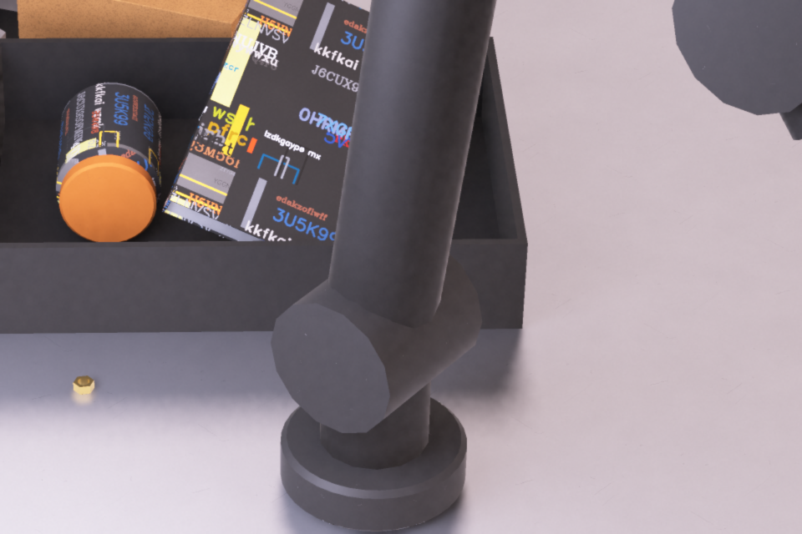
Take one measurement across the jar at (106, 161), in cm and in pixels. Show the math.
Real span ≈ 7.8 cm
Edges: (57, 161), (161, 163)
Span in the image = sqrt((161 - 57)^2 + (163 - 161)^2) = 104 px
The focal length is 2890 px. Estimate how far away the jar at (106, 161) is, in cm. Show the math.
Depth = focal length * real span / span in the image = 2890 * 7.8 / 104 = 216.8 cm
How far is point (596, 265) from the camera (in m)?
2.19
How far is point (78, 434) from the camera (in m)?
2.00
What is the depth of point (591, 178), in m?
2.30
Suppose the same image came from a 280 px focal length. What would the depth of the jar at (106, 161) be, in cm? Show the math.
Depth = focal length * real span / span in the image = 280 * 7.8 / 104 = 21.0 cm
